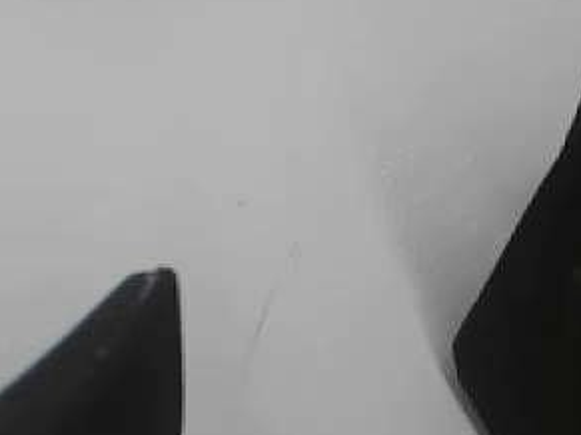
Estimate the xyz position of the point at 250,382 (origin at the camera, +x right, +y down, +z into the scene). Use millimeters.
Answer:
(-15, 61, 382)

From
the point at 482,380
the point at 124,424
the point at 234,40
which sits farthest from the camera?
the point at 234,40

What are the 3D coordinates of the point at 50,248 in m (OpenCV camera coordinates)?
(-0.098, 0.012, 0.419)

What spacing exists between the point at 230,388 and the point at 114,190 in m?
0.11

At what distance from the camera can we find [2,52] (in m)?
0.49

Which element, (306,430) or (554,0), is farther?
(554,0)

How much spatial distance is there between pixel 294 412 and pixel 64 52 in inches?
8.69

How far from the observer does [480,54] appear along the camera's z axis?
0.48 m

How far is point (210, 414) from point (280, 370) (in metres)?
0.03

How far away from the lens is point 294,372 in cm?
38.3

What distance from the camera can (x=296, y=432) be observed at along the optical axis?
0.37 metres

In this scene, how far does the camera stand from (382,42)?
49.0 cm

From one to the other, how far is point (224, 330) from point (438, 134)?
0.14m

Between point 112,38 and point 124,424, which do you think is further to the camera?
point 112,38

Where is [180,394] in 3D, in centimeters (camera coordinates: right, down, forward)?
(-1.3, 2.1, 12.5)

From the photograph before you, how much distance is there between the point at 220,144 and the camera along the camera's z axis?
451mm

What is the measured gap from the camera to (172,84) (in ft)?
1.55

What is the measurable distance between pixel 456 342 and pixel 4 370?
0.17m

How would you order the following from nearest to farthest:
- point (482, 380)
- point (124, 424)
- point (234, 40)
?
1. point (124, 424)
2. point (482, 380)
3. point (234, 40)

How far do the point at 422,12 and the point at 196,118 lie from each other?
0.14 m

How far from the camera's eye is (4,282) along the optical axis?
40.9cm

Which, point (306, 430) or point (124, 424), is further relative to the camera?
point (306, 430)

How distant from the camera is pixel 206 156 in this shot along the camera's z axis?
1.466 feet
